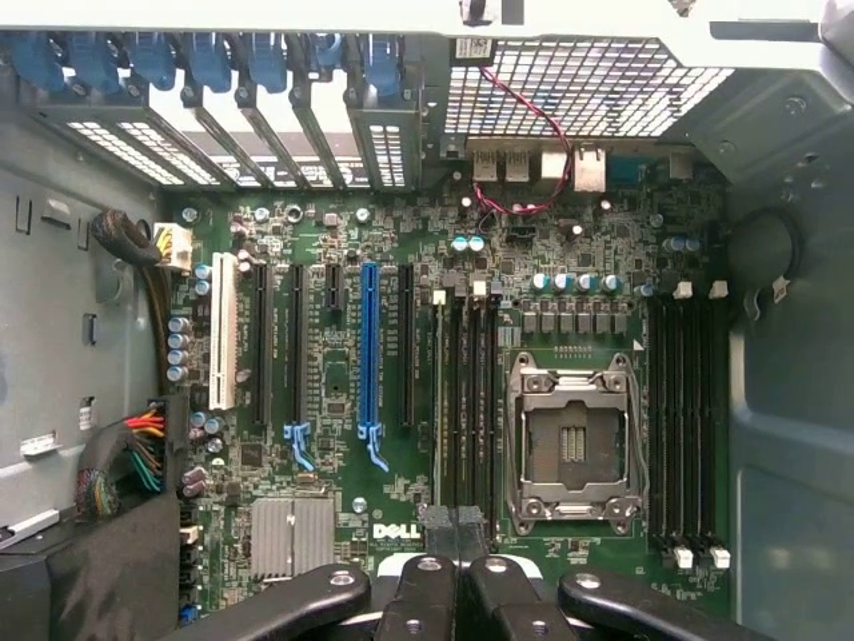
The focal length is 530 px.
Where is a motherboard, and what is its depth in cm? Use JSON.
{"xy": [395, 357], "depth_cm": 30.1}
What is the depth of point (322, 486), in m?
0.30
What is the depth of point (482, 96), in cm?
22.7
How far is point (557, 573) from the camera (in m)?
0.30
